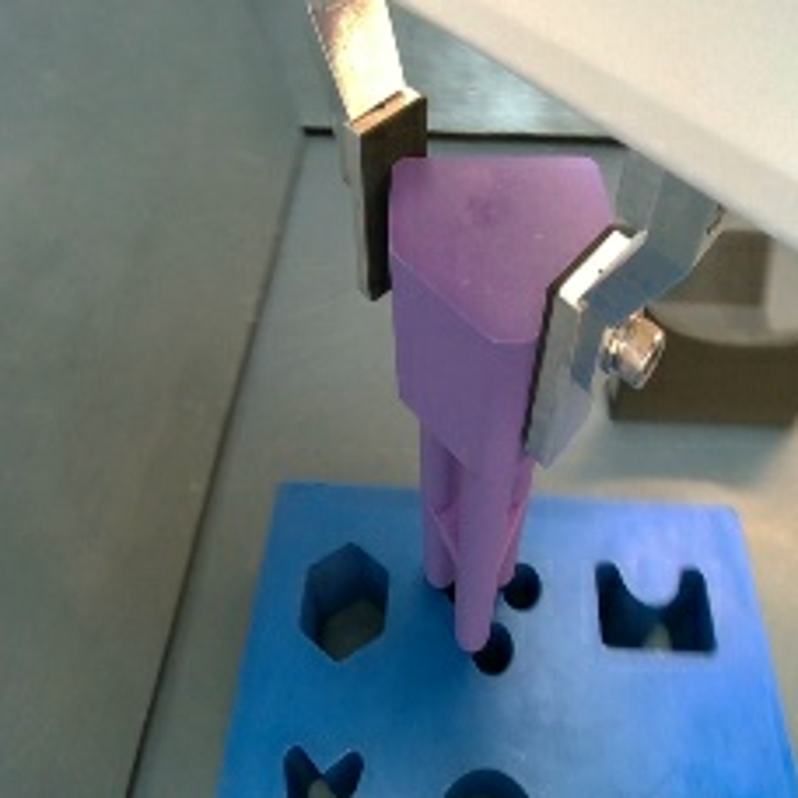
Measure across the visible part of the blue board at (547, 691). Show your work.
Real size ≈ 22.6 cm
Edges: (239, 691), (775, 691)
Apparent size = 775 - 239 = 536 px
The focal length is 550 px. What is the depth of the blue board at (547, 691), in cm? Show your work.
Distance from the camera = focal length · real size / apparent size = 550 · 22.6 / 536 = 23.2 cm
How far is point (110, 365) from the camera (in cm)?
27.4
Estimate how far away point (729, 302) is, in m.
0.386
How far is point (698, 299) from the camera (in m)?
0.386
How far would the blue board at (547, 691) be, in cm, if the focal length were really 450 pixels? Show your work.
Distance from the camera = focal length · real size / apparent size = 450 · 22.6 / 536 = 19.0 cm
